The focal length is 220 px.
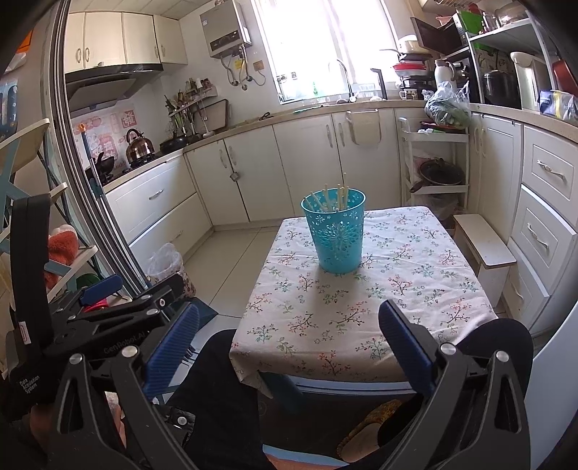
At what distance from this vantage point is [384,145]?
1120 mm

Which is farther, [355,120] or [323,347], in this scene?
[355,120]

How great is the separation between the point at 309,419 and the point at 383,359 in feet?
1.516

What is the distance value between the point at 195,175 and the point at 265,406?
62.51 inches

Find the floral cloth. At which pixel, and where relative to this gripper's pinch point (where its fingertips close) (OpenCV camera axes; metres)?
[361, 300], offset (0.139, 0.077, 0.275)

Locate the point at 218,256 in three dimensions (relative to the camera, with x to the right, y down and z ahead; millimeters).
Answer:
(-504, 104, 1517)

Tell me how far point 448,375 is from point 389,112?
133.2 centimetres

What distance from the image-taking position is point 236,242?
1.640 m

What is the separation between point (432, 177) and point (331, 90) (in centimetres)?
109.1

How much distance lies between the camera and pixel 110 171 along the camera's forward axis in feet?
3.488

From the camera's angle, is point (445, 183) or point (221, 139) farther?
point (221, 139)

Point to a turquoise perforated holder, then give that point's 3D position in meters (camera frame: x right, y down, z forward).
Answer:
[336, 231], at (0.091, -0.020, 0.423)

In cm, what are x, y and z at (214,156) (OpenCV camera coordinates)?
(-53.1, -61.3, 143.9)

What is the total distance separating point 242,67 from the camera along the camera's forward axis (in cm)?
144.1

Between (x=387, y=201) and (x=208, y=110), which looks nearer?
(x=387, y=201)

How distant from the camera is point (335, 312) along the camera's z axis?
39.5cm

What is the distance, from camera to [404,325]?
0.087 metres

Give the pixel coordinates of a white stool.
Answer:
(484,250)

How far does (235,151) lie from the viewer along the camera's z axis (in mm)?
1392

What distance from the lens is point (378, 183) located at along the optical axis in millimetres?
1267
